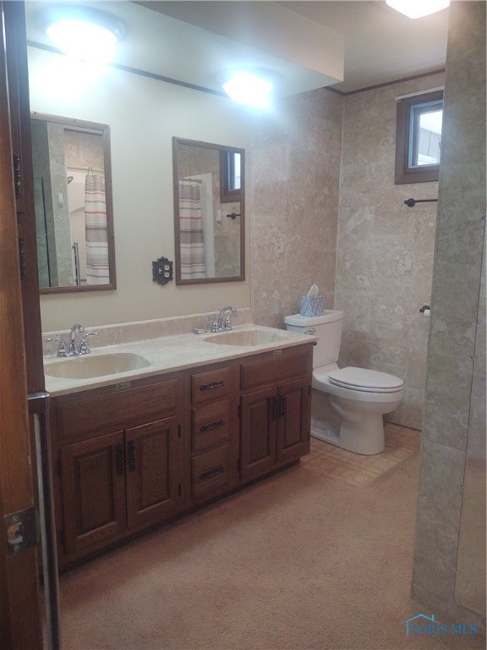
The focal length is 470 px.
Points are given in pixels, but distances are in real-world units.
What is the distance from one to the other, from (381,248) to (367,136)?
815mm

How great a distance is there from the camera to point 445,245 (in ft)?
5.15

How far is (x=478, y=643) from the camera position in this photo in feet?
5.26

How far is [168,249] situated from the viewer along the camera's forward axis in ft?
8.72

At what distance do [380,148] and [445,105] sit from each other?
1971 millimetres

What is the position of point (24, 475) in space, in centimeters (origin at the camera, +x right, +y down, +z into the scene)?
(-34, 23, 74)

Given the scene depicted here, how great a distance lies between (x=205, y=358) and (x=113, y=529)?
2.74ft

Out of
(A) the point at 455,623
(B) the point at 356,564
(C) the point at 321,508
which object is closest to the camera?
(A) the point at 455,623

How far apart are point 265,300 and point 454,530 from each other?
74.5 inches

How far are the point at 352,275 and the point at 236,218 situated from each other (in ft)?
3.83

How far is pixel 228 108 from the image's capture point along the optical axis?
9.36 feet

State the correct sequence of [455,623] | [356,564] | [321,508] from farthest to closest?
[321,508] → [356,564] → [455,623]

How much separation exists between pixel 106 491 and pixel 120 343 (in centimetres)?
80

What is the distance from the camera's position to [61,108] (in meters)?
2.18

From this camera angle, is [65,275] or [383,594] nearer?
[383,594]

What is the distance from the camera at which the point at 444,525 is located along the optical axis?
1.67 m

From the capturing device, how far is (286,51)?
7.47 ft

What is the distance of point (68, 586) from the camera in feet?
6.15

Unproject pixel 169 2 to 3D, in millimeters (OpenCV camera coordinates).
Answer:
(-286, -1242, 1827)

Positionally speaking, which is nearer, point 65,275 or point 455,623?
point 455,623

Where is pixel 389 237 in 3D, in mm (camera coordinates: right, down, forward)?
(1064, -638, 3451)

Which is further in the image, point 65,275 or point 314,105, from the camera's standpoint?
point 314,105

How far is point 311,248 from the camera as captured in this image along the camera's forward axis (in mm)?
3490
